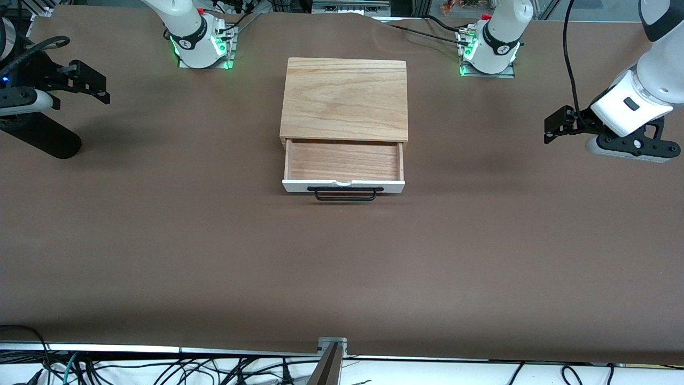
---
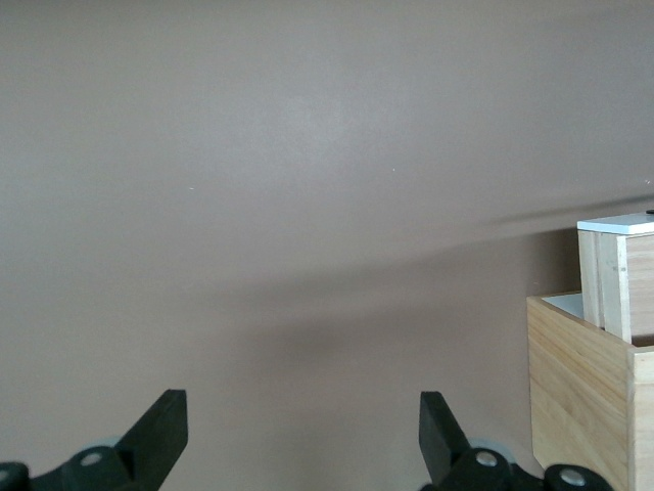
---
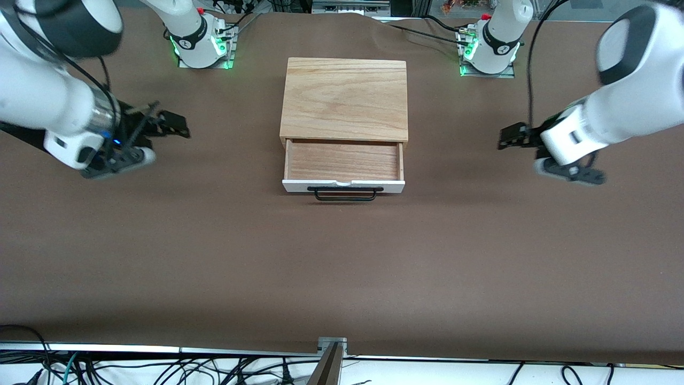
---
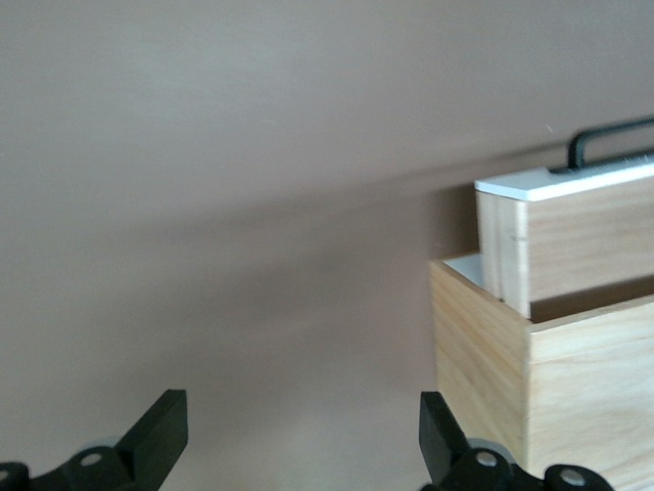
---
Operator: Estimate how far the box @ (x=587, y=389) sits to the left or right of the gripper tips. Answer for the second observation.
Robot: 12.3 inches to the right
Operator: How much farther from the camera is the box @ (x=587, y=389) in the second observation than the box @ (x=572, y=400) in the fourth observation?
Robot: 3.6 inches
